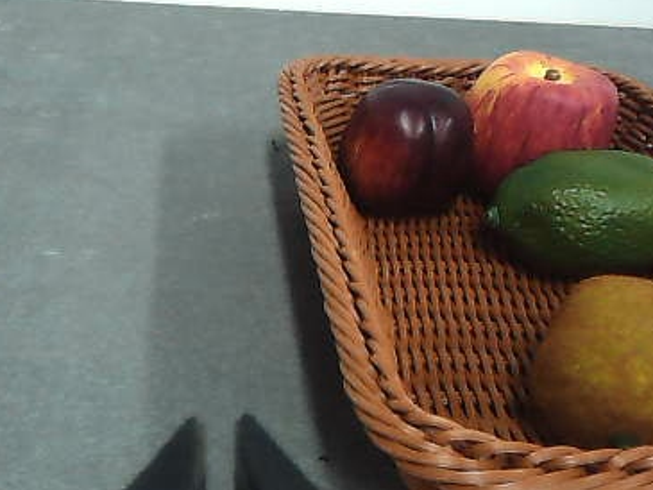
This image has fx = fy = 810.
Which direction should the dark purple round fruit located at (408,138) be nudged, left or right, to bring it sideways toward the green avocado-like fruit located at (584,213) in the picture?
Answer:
right
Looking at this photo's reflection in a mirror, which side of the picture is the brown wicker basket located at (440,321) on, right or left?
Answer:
left
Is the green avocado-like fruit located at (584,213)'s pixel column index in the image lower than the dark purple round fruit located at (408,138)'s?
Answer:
no
